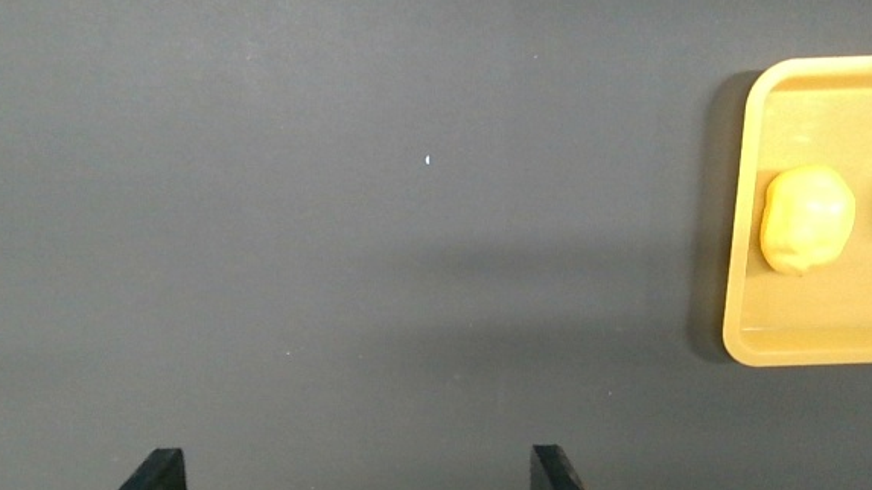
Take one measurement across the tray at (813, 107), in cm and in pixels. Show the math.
Real size ≈ 26.6 cm
Edge pixels: (801, 60), (801, 364)
Size in pixels = 364 − 60 = 304 px
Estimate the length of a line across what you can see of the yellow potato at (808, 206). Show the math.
Real size ≈ 8.8 cm
Edge pixels: (808, 166), (808, 271)
Size in pixels = 271 − 166 = 105 px
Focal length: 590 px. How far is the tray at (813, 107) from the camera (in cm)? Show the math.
Depth = focal length × real size / size in pixels = 590 × 26.6 / 304 = 51.6 cm
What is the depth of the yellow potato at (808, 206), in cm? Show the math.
Depth = focal length × real size / size in pixels = 590 × 8.8 / 105 = 49.4 cm
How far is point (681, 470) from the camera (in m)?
0.584
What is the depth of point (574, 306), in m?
0.543
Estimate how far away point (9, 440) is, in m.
0.574
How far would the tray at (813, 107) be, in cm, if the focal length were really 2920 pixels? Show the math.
Depth = focal length × real size / size in pixels = 2920 × 26.6 / 304 = 255.5 cm
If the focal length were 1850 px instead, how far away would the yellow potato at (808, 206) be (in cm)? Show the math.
Depth = focal length × real size / size in pixels = 1850 × 8.8 / 105 = 155.0 cm
